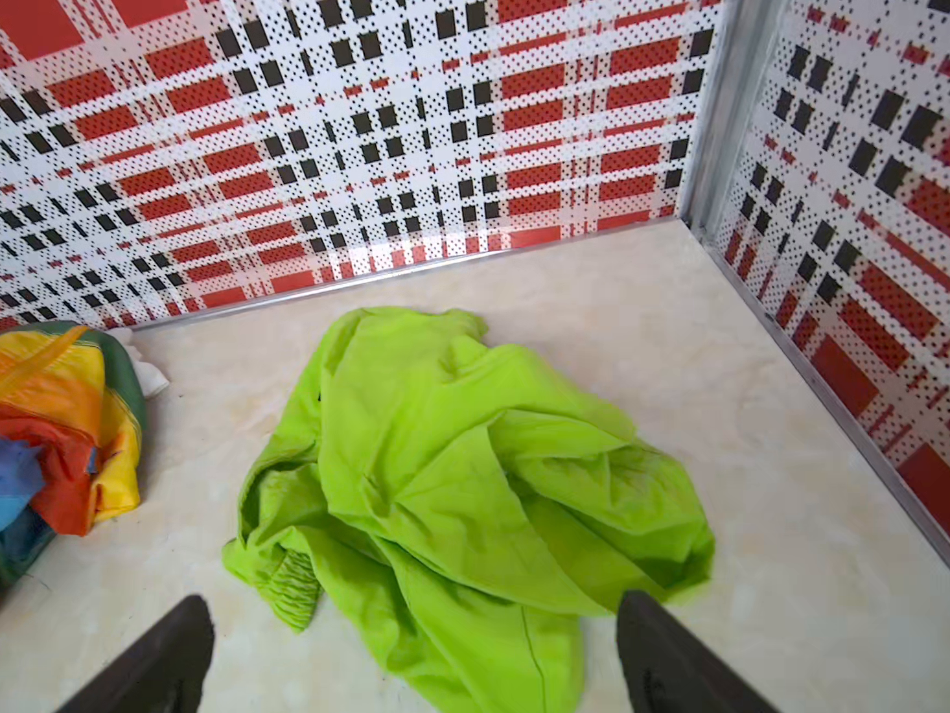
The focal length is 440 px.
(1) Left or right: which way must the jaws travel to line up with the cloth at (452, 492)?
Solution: right
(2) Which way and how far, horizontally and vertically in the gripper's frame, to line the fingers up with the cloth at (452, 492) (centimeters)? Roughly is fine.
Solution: right: 3cm; down: 10cm
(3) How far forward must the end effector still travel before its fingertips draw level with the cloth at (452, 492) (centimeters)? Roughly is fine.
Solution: 16cm
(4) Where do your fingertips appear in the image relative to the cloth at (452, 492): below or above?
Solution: below
